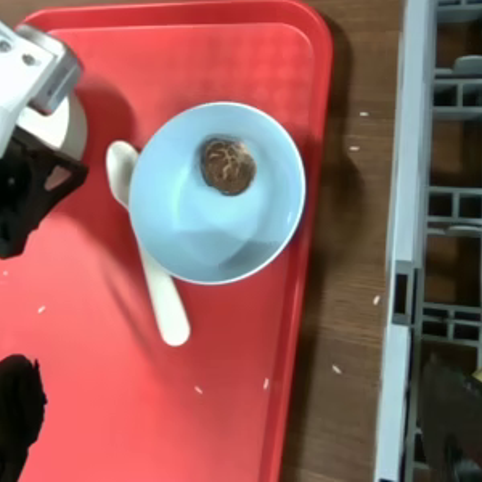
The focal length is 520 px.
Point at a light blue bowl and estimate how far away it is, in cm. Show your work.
Position in the image: (211, 233)
Opposite edges: (153, 256), (282, 128)
Size in the image = sqrt((282 - 153)**2 + (256 - 128)**2) = 182 px
Real size ~ 11.9 cm
Depth = focal length * real size / size in the image = 520 * 11.9 / 182 = 34.0 cm
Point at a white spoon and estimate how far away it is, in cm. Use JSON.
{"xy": [122, 155], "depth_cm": 40.3}
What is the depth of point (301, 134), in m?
0.371
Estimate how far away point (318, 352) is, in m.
0.338
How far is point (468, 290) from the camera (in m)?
0.312
